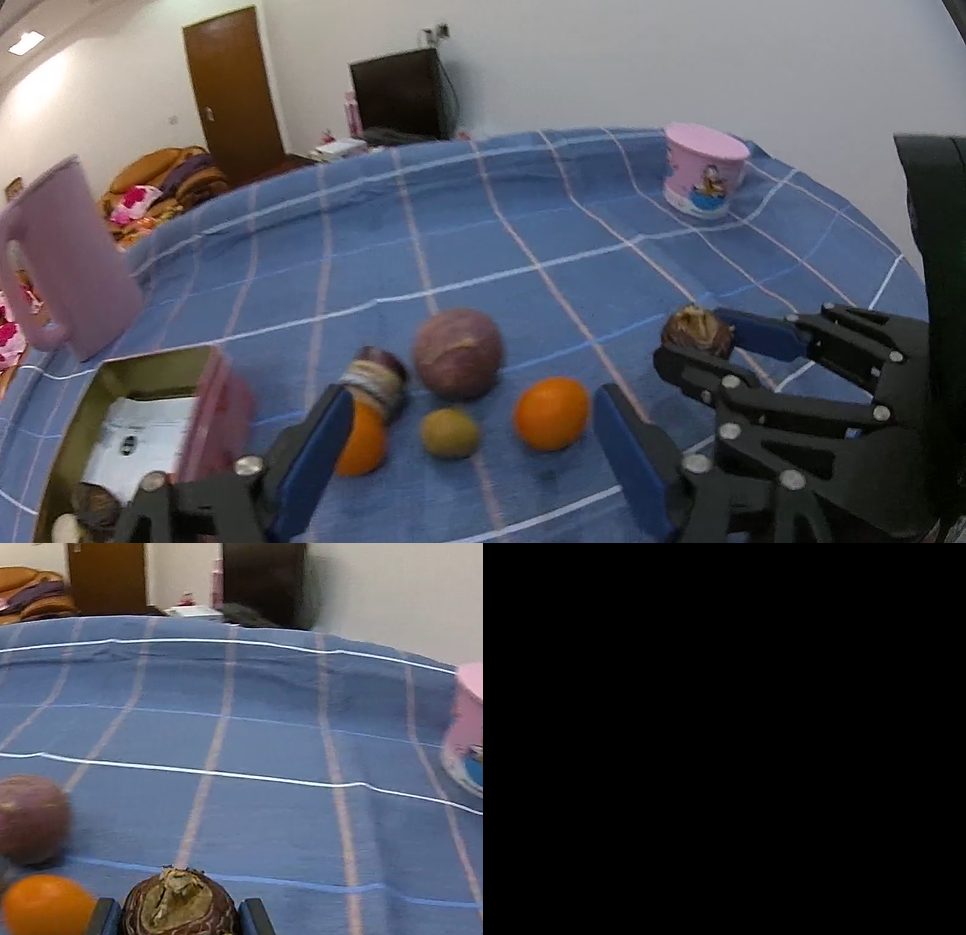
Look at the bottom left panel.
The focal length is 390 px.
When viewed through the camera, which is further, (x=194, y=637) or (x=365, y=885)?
(x=194, y=637)

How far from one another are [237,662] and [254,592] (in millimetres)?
1608

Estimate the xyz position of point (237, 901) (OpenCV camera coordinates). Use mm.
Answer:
(0, 76, 172)

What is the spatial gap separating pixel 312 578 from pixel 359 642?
55.37 inches

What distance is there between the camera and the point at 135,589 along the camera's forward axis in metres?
4.209

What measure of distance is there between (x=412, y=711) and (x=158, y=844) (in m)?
0.279

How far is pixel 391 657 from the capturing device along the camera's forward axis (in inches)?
14.90

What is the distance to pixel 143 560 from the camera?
4.081 meters

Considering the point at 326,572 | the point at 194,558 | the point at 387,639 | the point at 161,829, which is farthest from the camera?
the point at 194,558

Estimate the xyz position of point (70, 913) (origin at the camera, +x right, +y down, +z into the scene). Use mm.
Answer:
(-68, 70, 134)

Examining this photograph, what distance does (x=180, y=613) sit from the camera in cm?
218.6

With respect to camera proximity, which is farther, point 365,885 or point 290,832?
point 290,832

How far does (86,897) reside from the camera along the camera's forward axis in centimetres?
14.4

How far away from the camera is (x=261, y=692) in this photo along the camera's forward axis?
0.370 m

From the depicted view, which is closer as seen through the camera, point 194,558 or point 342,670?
point 342,670

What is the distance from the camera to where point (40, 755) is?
275 mm

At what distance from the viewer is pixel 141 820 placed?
0.219 m

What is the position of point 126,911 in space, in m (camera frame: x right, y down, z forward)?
(-0.033, 0.051, 0.103)

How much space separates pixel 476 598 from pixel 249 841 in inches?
42.48

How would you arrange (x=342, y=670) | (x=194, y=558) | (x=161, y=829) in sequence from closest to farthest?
(x=161, y=829) < (x=342, y=670) < (x=194, y=558)

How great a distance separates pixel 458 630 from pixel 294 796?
104.4 cm

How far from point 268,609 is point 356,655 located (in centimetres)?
148.4

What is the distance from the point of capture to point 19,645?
0.406 metres
